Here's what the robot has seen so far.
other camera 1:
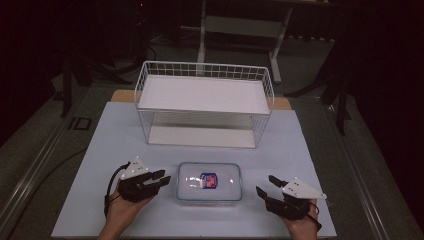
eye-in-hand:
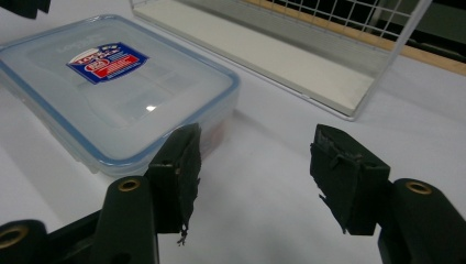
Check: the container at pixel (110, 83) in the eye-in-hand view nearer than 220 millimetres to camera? Yes
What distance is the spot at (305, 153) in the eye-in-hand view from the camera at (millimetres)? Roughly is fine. 234
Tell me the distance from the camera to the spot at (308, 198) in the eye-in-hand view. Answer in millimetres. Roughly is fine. 201
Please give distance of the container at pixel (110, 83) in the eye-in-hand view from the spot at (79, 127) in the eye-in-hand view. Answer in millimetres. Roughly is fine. 45
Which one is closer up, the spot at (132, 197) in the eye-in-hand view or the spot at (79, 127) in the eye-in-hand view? spot at (132, 197) in the eye-in-hand view
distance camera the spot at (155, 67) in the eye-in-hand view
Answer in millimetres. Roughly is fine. 196
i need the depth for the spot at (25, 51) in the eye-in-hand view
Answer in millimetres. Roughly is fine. 200
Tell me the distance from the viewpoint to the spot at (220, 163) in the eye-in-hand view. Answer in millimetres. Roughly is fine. 221
